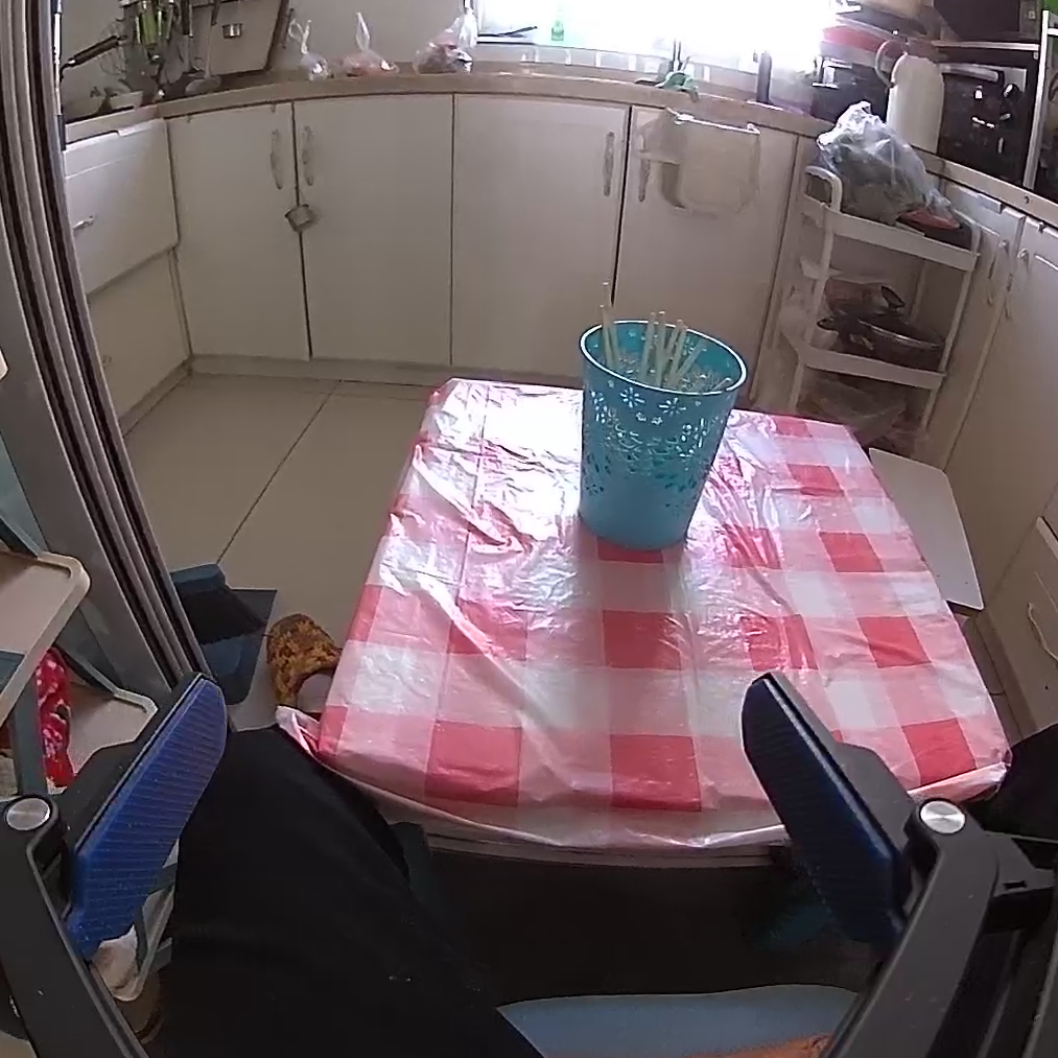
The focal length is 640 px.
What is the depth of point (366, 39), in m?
1.315
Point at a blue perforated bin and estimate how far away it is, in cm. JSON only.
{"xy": [650, 444], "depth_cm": 45.4}
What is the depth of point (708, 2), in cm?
134.2
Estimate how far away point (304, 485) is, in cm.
129.7
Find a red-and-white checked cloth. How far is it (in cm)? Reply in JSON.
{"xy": [545, 684], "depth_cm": 41.0}
